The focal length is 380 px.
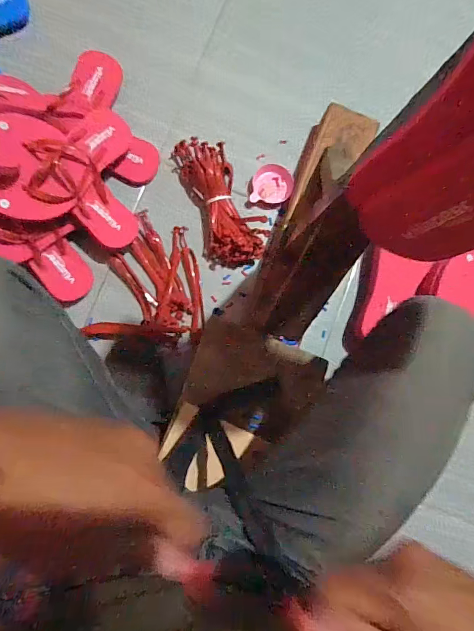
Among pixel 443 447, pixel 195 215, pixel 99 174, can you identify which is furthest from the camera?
pixel 195 215

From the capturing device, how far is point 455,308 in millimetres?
403

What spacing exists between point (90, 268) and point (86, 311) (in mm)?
71

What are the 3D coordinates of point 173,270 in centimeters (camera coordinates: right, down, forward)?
(-10.9, -7.7, 64.3)

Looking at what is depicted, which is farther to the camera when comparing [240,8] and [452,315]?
[240,8]

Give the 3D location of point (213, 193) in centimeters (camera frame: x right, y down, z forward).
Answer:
(-4.0, -20.2, 62.8)

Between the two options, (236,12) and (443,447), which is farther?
(236,12)

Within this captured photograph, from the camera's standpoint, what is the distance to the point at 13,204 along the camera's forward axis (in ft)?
1.706

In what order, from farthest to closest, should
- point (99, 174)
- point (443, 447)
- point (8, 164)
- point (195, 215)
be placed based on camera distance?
point (195, 215) > point (99, 174) > point (8, 164) > point (443, 447)

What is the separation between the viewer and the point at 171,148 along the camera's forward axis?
66.2 centimetres

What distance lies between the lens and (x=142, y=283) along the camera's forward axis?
0.635 metres

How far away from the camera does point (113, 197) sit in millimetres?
612

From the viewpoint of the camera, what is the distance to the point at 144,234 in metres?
0.634

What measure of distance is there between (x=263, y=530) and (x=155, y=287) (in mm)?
401

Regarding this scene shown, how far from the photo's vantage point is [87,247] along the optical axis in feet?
2.020

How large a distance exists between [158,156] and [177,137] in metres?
0.050

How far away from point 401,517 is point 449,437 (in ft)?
0.307

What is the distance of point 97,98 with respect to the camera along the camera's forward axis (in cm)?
63.1

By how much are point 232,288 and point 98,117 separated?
0.344 m

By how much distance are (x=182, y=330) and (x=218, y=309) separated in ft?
0.237

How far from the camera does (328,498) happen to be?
404mm

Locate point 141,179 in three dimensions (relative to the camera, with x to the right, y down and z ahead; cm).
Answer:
(-16.3, -23.2, 64.4)
